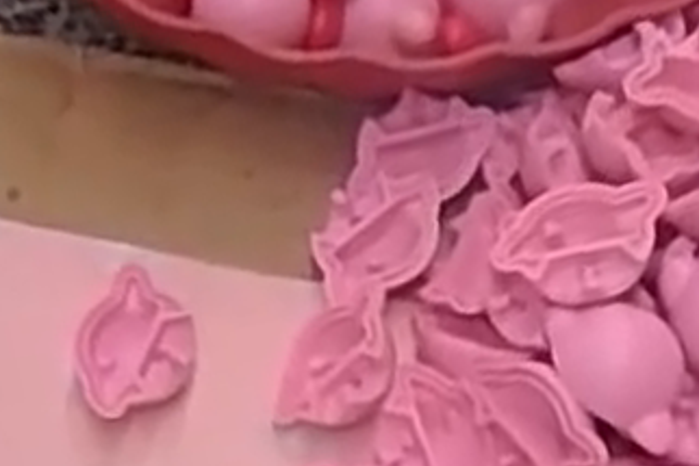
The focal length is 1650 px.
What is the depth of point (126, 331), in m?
0.38
